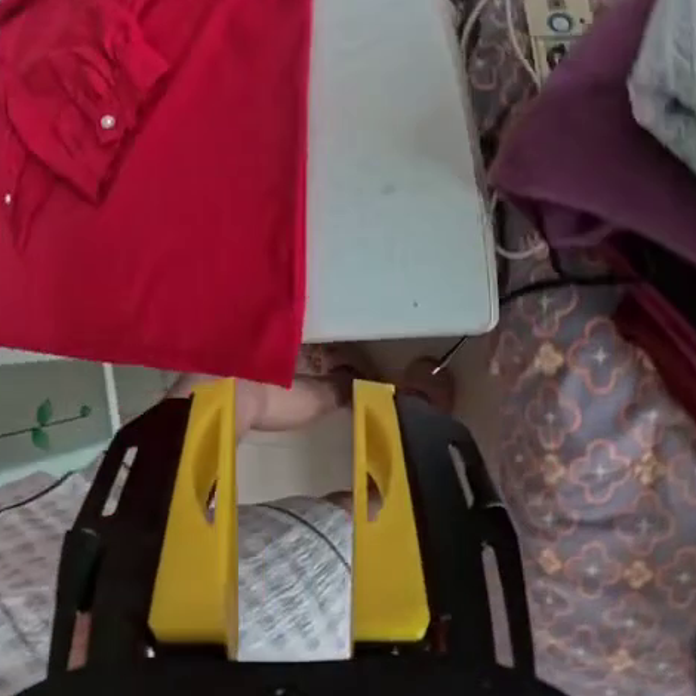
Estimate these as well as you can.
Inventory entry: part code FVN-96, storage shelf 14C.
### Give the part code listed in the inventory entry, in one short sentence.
The part code is FVN-96.

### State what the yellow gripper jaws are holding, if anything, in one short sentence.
The gripper jaws are open and not holding anything.

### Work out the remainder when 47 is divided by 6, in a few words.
The remainder is 5.

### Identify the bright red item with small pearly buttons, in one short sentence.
It is a red shirt.

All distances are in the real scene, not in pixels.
### What distance separates point (x=248, y=216) from point (x=437, y=372)? A rough figure will do.
0.78 m

### Estimate the true distance between the red shirt located at (x=153, y=116) and point (x=436, y=265). A rough figure will do.
0.23 m

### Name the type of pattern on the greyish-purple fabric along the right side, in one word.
Floral

